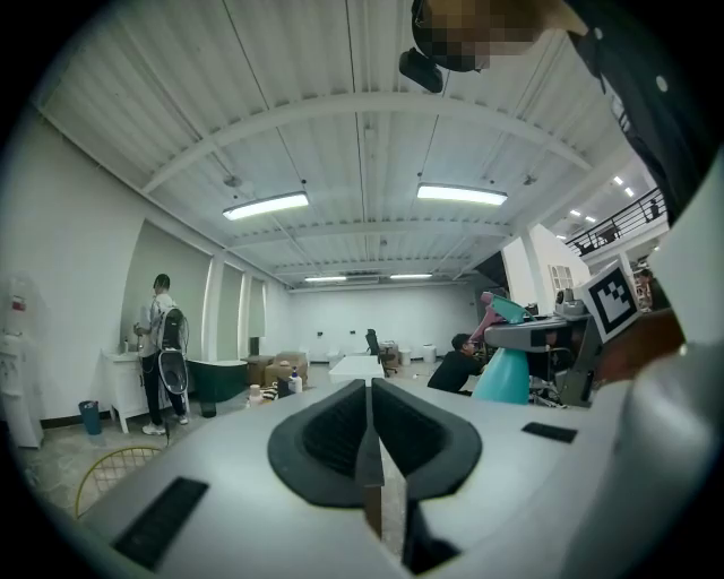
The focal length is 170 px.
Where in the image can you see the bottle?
[296, 383]

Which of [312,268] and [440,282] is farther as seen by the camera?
[440,282]

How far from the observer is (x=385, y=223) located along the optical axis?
272.8 cm

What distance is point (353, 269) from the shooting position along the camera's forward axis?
14.442 feet

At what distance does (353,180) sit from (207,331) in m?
3.447

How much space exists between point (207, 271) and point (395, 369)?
4700mm

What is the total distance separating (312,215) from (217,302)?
97.51 inches

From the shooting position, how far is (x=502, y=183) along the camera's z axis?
168.0cm

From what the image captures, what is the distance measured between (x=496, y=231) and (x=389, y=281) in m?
3.160

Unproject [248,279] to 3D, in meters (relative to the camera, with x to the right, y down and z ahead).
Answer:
(-2.794, -0.234, 3.682)

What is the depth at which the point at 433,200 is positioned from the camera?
7.231ft

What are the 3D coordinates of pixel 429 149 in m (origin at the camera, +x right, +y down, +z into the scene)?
(0.688, -1.455, 1.405)

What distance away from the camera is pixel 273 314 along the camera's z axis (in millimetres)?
4637

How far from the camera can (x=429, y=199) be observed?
7.144ft

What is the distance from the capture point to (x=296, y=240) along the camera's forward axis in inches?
122.04

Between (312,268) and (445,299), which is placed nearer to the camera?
(312,268)

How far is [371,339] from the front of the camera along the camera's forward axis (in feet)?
13.488

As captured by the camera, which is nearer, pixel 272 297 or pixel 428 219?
pixel 428 219
